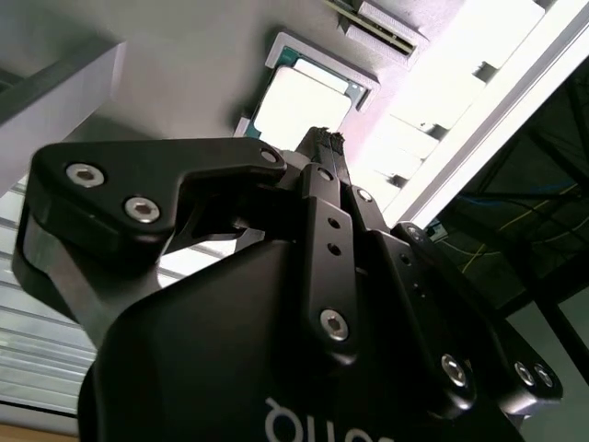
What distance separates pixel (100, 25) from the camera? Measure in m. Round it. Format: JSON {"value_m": 0.18}
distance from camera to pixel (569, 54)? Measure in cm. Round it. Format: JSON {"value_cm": 19}
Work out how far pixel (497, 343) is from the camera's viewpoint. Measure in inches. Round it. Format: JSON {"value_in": 4}
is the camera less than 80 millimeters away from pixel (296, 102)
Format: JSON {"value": false}
